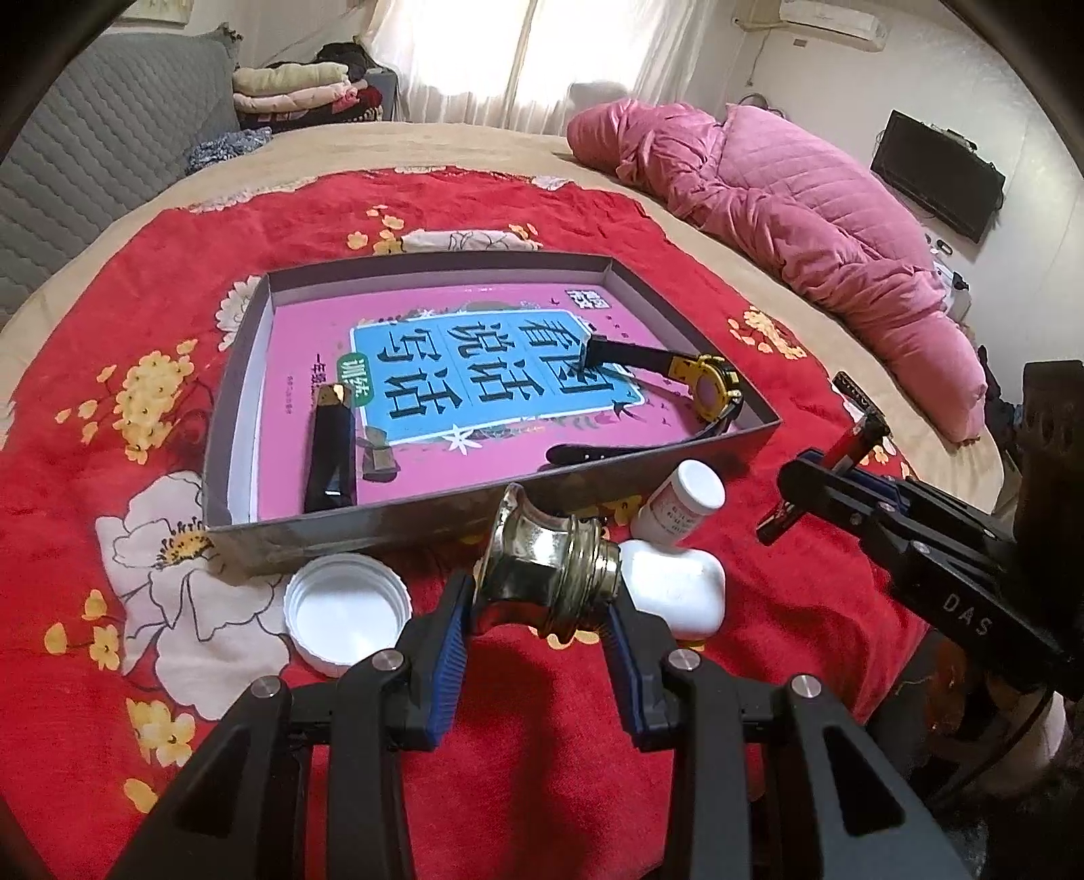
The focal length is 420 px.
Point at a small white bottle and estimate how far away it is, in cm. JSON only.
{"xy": [681, 501], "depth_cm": 17.3}
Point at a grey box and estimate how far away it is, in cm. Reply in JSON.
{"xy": [244, 420], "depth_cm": 17.6}
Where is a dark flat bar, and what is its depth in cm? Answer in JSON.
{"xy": [330, 451], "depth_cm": 16.0}
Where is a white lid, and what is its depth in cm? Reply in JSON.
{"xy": [346, 610], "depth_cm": 14.6}
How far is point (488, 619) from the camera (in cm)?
9.7
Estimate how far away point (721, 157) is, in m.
0.700
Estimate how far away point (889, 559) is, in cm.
10.3
